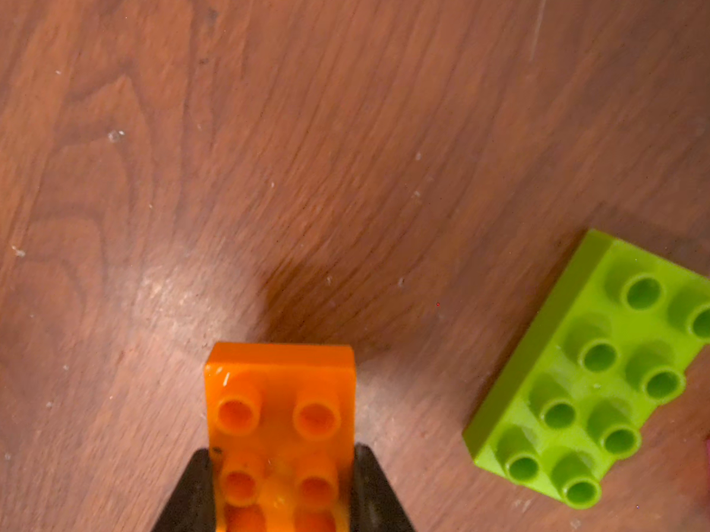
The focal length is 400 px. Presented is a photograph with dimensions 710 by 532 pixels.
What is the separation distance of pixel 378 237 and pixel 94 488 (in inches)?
4.66

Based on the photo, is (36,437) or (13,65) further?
(36,437)

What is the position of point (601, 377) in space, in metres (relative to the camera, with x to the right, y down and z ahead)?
(0.059, 0.025, 0.111)

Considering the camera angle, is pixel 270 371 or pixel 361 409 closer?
pixel 270 371

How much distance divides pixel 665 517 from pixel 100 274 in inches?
7.00

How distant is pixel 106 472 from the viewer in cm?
12.0

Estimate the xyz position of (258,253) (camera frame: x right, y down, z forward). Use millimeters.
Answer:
(-26, -3, 103)

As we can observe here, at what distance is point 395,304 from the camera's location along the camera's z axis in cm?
11.1

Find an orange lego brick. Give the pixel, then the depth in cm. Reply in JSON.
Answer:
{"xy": [280, 390], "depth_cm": 8.1}

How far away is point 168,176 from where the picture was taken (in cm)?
9.5

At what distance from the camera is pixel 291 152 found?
96 mm

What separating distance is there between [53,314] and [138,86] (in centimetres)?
6.5

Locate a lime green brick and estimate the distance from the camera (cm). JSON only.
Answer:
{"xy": [600, 371], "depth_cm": 10.5}

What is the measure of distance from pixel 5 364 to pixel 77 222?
51mm

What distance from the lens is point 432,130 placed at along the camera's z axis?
0.098 m

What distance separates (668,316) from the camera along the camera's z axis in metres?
0.106

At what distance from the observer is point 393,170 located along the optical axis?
10.0 cm

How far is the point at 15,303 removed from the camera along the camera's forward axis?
101 millimetres

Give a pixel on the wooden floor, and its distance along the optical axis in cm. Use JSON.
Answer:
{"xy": [167, 113], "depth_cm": 9.1}

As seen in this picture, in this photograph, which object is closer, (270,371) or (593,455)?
(270,371)
